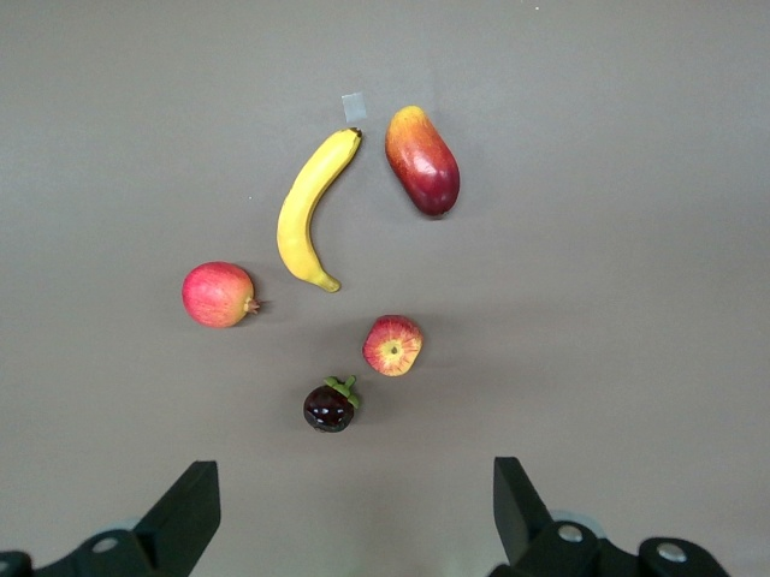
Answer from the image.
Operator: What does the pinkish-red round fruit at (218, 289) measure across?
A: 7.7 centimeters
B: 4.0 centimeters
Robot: A
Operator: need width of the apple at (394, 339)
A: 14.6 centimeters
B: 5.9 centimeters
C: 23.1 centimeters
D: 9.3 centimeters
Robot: B
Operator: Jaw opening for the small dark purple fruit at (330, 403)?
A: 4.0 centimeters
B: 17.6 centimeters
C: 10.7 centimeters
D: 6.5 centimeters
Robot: D
